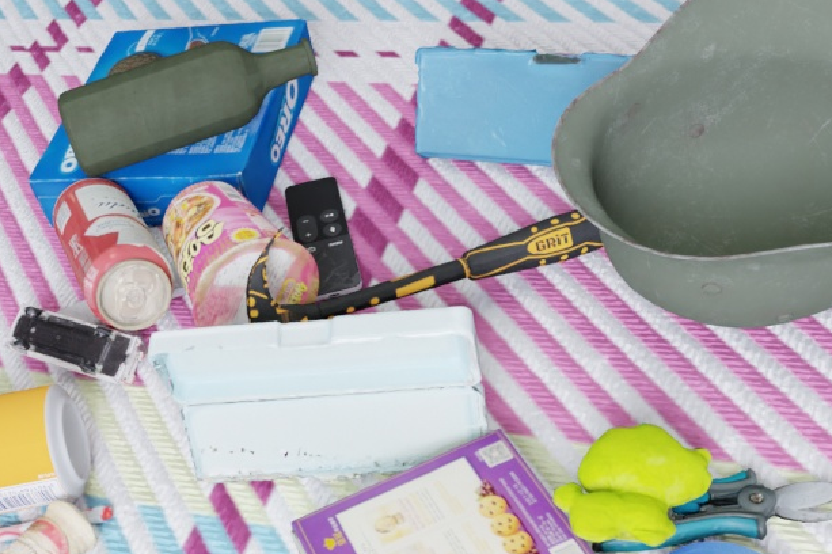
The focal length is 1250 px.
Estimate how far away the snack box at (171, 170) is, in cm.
110.6
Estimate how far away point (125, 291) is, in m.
0.973
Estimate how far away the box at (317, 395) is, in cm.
77.5
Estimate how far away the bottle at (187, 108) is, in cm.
100.7
